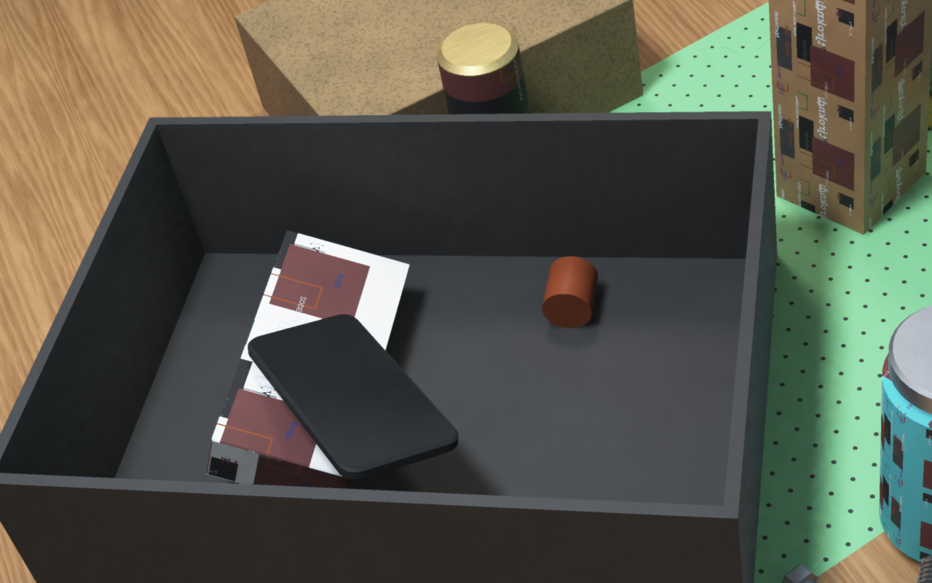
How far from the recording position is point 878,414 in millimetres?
970

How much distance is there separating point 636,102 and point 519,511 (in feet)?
1.544

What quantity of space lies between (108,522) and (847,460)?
0.414 meters

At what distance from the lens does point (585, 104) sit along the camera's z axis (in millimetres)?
1185

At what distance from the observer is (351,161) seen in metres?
1.072

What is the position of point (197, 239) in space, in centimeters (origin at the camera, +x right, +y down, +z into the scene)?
(-18.5, -3.6, 114.8)

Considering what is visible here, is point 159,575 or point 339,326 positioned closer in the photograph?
point 159,575

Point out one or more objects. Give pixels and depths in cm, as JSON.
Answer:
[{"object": "cylinder", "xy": [570, 292], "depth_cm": 103.3}]

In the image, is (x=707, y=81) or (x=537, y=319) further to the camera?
(x=707, y=81)

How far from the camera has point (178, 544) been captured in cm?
89.2

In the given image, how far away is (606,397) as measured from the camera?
1.009 metres

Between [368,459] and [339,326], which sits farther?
[339,326]

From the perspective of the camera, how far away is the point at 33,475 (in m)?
0.881

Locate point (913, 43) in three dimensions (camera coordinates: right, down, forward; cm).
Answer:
(27.2, -15.1, 101.2)

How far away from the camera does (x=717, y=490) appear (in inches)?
37.28

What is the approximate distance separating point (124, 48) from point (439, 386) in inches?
19.26

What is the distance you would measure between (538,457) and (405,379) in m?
0.094

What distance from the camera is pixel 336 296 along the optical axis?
1.040 meters
